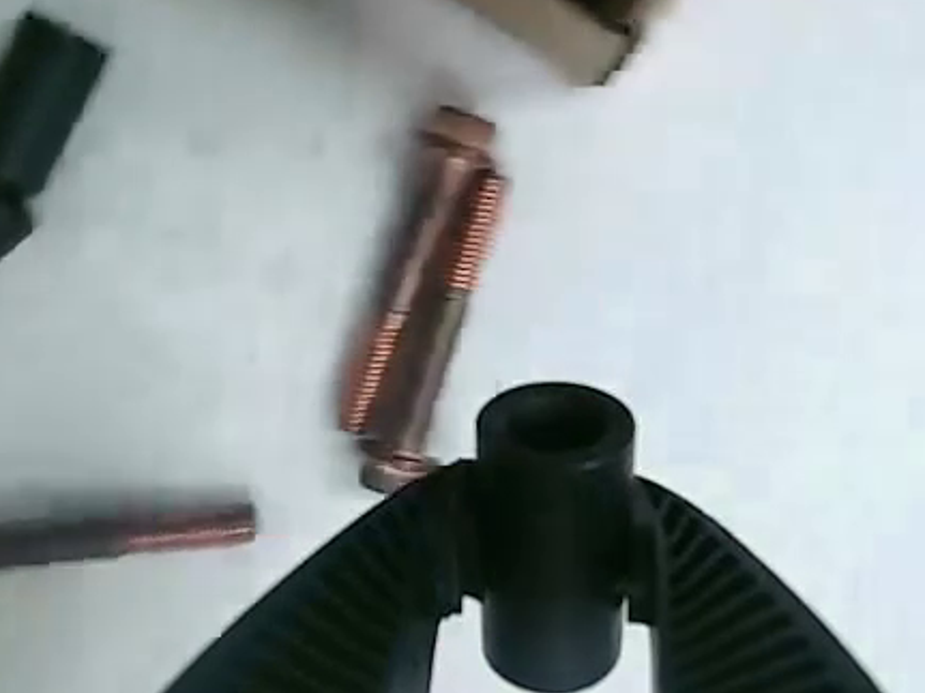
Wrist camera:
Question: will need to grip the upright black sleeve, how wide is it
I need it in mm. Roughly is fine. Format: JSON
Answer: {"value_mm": 24}

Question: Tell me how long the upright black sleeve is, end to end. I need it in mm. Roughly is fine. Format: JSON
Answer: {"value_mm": 43}

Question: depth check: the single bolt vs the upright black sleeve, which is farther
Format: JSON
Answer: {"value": "single bolt"}

